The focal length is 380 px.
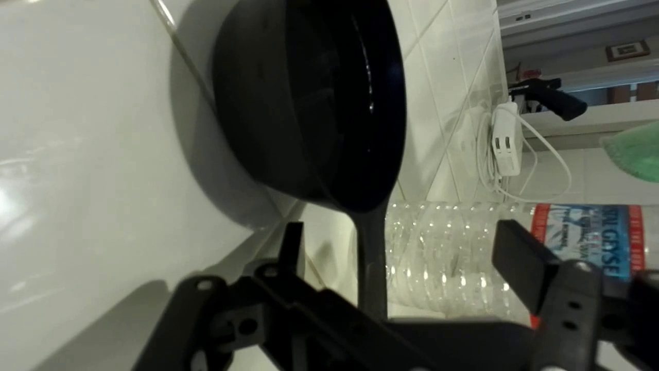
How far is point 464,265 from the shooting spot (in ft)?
0.65

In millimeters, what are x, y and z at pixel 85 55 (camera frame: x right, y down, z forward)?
(-71, -38, 109)

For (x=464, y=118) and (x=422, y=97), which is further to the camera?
(x=464, y=118)

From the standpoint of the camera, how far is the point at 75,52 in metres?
0.11

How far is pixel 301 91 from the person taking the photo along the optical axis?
0.563 ft

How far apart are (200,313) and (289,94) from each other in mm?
64

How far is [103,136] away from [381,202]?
4.05 inches

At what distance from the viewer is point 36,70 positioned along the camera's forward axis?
3.91 inches

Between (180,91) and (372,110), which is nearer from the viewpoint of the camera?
(180,91)

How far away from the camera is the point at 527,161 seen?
2.317ft

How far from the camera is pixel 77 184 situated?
0.352ft

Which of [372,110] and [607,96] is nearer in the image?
[372,110]

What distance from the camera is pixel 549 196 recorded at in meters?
0.60

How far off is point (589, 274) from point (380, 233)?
0.07m

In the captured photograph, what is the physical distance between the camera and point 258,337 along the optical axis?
0.381ft

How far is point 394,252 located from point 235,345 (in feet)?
0.41

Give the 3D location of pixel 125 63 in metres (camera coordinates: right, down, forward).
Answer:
(-0.065, -0.039, 0.118)
